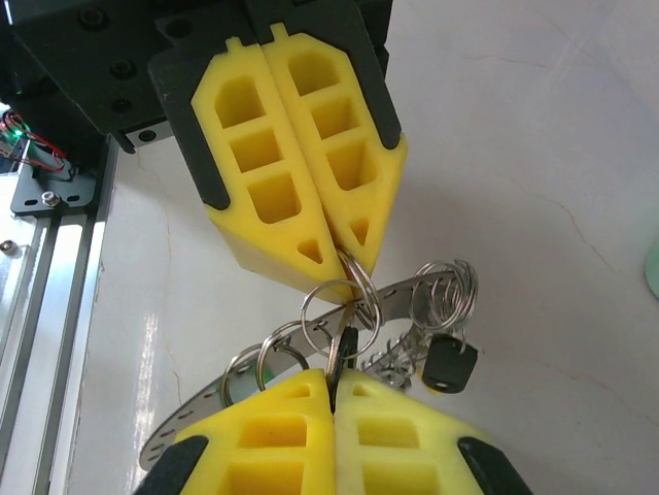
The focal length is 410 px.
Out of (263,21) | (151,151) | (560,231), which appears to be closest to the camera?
(263,21)

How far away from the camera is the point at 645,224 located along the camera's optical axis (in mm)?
361

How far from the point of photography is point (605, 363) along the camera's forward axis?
295 millimetres

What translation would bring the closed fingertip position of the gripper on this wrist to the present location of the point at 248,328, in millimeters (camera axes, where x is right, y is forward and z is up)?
(-60, 208, -27)

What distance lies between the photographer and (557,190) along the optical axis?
378 millimetres

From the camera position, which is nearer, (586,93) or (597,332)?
(597,332)

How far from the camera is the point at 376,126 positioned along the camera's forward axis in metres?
0.100

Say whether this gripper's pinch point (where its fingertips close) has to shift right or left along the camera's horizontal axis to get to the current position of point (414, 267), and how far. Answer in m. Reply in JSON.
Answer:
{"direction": "right", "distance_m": 0.070}

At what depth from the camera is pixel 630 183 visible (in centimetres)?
38.5

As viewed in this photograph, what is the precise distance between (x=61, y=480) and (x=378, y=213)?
0.279 metres

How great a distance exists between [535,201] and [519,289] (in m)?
0.096

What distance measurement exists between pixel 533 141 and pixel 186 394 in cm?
39.5

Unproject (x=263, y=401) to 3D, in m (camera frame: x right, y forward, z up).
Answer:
(-0.012, 0.075, -0.029)

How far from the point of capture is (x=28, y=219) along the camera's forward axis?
345 millimetres

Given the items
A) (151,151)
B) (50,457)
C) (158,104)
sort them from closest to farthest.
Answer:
(158,104) < (50,457) < (151,151)

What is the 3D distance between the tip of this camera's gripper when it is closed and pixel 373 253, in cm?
3.4

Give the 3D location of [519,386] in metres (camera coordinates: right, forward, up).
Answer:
(0.137, 0.286, -0.099)

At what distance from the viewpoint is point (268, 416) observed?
7.1cm

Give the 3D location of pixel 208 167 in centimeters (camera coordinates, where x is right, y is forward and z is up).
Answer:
(-2.7, 9.2, 1.8)

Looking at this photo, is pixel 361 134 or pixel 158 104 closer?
pixel 361 134

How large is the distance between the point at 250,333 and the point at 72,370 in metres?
0.126

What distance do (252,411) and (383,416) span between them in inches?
0.91

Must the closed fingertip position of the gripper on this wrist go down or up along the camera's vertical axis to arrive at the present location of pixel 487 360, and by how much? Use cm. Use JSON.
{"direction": "down", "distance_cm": 4.9}

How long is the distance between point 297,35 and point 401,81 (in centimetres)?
38.8

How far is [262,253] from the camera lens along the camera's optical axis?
92mm

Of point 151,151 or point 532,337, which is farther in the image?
point 151,151

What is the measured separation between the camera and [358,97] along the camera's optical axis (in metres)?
0.099
